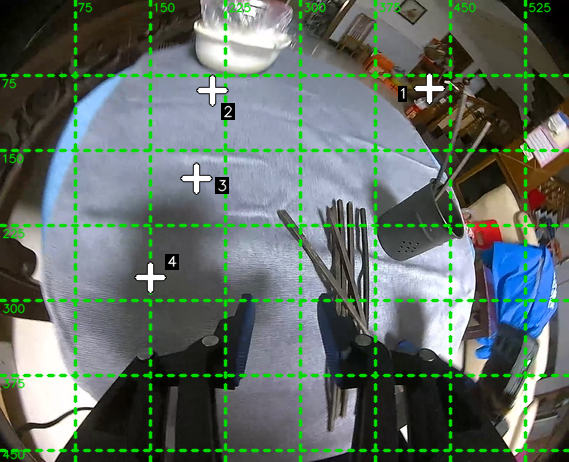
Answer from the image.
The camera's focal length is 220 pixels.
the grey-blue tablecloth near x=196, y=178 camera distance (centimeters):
19.5
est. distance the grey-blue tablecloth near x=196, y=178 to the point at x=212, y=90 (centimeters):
17.5
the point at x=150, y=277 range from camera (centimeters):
14.9
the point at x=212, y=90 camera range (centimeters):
25.2
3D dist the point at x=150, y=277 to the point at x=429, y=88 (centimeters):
488.9
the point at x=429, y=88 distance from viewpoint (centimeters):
266.3
